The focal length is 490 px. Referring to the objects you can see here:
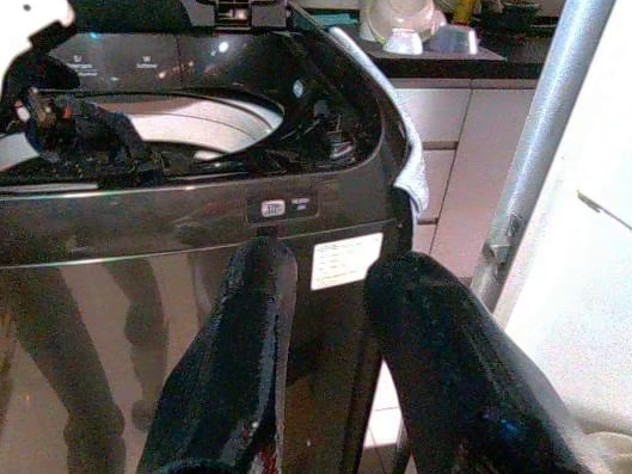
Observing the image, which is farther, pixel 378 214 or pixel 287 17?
pixel 287 17

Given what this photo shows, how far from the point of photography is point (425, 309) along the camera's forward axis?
0.251 ft

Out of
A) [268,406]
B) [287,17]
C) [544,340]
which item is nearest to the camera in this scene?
[268,406]

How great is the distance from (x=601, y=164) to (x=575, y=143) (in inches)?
0.81

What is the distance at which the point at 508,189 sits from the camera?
1.228 feet

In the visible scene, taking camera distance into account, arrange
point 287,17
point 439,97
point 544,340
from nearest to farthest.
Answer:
point 544,340
point 287,17
point 439,97

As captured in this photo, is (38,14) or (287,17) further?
(287,17)

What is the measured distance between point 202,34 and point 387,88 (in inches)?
13.30

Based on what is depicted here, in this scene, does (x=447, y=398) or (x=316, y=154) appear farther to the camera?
(x=316, y=154)

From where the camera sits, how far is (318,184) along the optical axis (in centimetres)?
35.8

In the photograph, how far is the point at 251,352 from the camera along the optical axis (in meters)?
0.07

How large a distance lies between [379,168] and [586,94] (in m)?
0.14

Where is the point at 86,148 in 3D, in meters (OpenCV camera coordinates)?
(-0.187, -0.072, 0.387)

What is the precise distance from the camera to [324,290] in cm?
40.8

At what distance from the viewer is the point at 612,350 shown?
311 millimetres

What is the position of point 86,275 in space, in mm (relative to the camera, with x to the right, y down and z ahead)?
(-164, 27, 338)

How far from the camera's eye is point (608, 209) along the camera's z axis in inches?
12.08

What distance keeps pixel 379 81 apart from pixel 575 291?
231mm

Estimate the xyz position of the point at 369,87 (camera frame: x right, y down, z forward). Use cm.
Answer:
(4.5, -12.7, 41.8)

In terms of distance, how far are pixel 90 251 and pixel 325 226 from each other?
6.72 inches

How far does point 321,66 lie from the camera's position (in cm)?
53.9

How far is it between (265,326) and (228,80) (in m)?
0.66

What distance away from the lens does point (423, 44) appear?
1.18 meters
